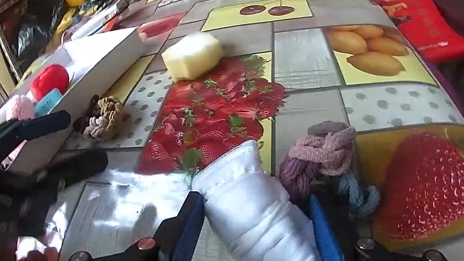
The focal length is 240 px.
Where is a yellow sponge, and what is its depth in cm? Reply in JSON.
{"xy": [192, 55], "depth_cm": 22.0}
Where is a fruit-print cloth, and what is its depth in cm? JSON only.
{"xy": [337, 57], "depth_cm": 21.8}
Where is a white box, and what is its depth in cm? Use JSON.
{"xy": [109, 53], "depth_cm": 25.1}
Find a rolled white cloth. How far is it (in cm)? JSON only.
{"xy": [259, 222], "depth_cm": 9.1}
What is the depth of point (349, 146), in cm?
11.2
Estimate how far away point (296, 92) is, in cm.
19.6
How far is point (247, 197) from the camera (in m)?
0.10
